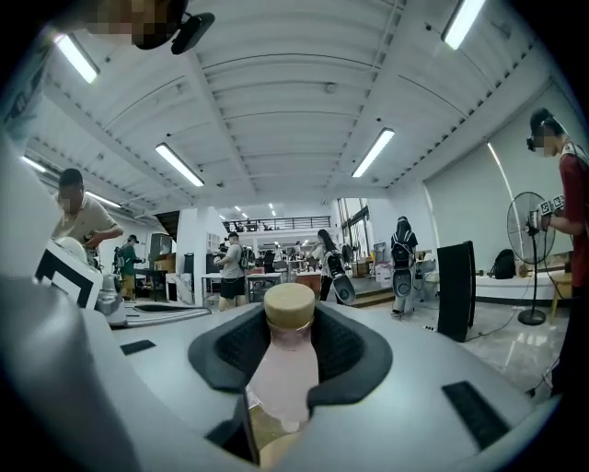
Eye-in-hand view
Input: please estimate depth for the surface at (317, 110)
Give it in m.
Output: 1.40 m
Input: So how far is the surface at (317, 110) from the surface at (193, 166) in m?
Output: 2.36 m
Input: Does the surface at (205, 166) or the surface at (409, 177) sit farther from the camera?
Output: The surface at (409, 177)
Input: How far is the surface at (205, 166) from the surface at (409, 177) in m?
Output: 4.52 m
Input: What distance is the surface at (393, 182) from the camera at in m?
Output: 3.13 m
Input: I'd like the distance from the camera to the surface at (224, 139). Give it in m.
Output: 1.61 m
